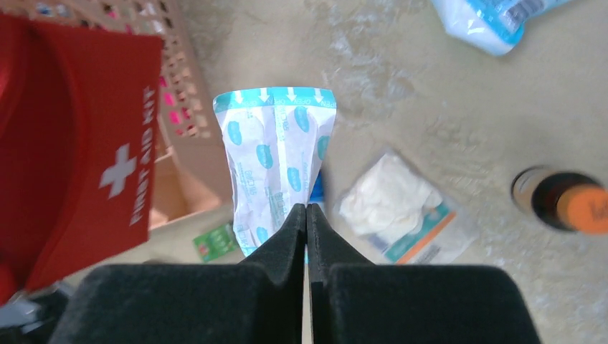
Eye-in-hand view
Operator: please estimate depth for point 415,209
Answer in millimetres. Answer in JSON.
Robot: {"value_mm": 309}
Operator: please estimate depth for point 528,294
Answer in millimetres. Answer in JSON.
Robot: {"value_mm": 289}
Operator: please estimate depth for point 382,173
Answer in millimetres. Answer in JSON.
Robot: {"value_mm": 310}
